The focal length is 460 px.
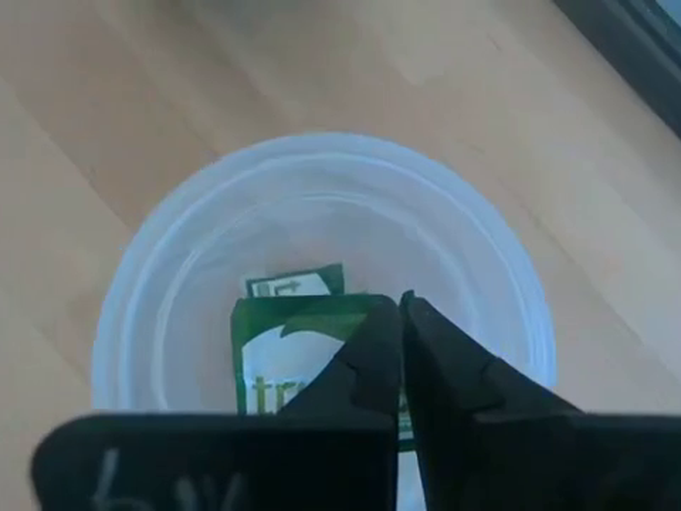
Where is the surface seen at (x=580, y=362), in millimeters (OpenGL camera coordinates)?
(111, -49, -211)

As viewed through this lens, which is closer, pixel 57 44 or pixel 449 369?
pixel 449 369

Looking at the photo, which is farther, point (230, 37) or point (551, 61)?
point (551, 61)

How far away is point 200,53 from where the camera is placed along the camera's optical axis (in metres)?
0.207

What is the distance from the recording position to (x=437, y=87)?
0.742 feet

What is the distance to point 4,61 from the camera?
0.624ft

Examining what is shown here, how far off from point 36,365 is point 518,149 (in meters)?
0.229

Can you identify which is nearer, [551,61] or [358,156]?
[358,156]

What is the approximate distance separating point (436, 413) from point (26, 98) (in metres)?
0.206

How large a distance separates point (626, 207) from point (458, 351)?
20.2 cm

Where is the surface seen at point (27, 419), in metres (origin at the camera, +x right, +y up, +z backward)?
(-0.113, -0.059, -0.166)

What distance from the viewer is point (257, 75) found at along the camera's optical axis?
21.0 centimetres

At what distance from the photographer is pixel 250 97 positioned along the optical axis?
0.207 metres

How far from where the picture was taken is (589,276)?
221 mm

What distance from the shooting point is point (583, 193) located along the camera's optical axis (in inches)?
9.04

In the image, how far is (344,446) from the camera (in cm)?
3.4

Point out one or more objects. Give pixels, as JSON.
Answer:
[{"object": "clear round cup", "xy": [319, 156]}, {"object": "dark green Truvia sachet", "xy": [292, 371]}, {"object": "paler sachet", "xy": [295, 284]}]

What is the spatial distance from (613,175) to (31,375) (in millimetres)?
276
